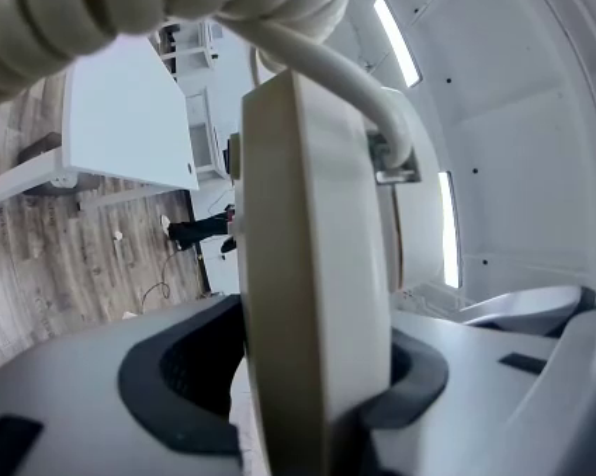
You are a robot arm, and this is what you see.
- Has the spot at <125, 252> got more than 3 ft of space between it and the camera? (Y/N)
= Y
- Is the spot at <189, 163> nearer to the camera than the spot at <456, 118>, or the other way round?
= spot at <189, 163>
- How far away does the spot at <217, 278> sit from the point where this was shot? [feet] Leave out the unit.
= 10.1
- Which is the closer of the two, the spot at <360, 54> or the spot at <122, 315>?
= spot at <122, 315>
